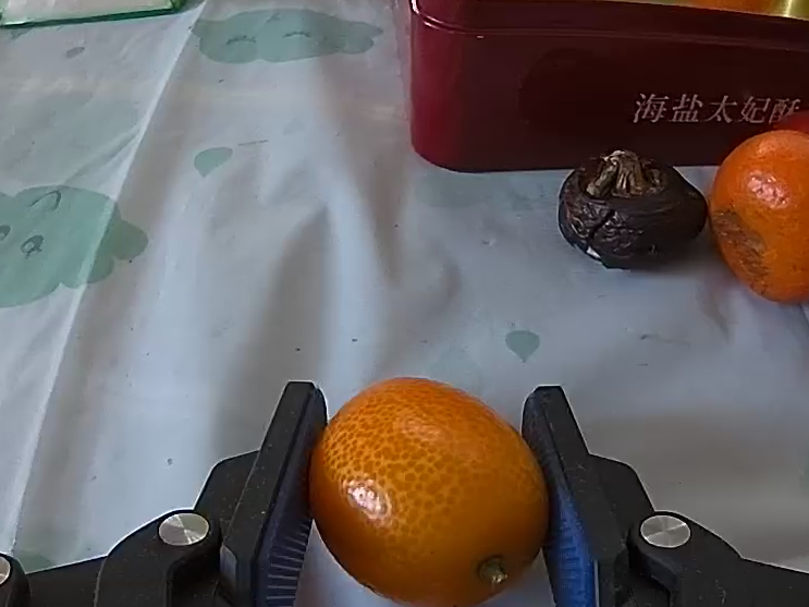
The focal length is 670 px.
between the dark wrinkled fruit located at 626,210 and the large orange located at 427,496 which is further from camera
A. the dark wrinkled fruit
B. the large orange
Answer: A.
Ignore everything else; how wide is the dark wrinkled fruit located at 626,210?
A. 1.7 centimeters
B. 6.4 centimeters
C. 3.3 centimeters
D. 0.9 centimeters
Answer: C.
